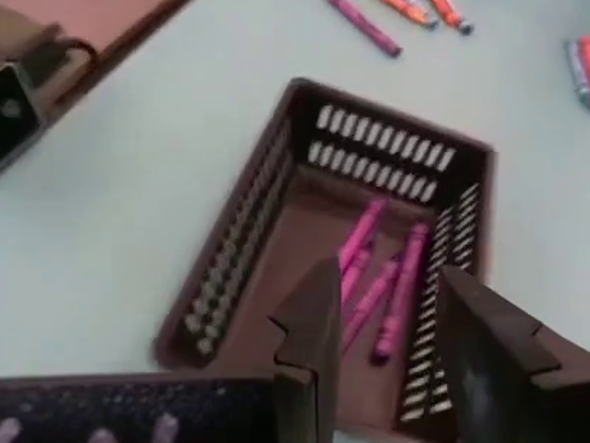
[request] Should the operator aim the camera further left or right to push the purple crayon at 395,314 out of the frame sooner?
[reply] Left
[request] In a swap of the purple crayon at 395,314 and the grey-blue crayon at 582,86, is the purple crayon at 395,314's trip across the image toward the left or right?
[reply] Right
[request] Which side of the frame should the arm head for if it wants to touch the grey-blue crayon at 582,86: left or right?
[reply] Right
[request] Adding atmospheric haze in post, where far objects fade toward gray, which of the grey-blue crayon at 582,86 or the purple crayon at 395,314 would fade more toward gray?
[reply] The grey-blue crayon
